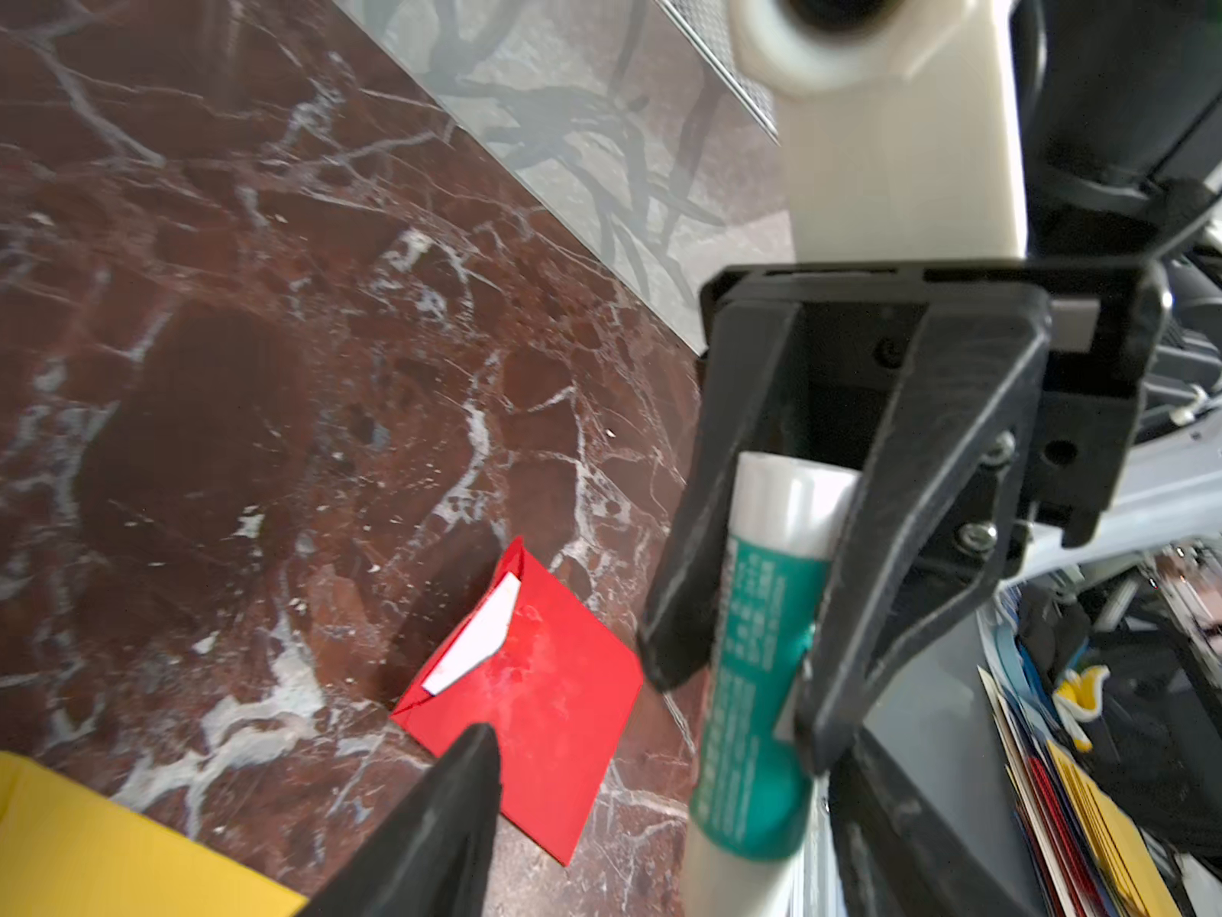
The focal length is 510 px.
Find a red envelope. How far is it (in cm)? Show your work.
Location: (532, 670)
Edge pixels: (456, 629), (610, 761)
Size in the image = √((610 - 456)² + (761 - 629)²) = 203 px
True size ≈ 11.0 cm
Depth = focal length × true size / size in the image = 510 × 11.0 / 203 = 27.6 cm
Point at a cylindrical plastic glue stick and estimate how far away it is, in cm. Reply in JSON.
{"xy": [792, 494], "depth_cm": 8.7}
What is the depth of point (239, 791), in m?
0.19
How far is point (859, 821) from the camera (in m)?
0.08
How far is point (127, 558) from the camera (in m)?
0.20
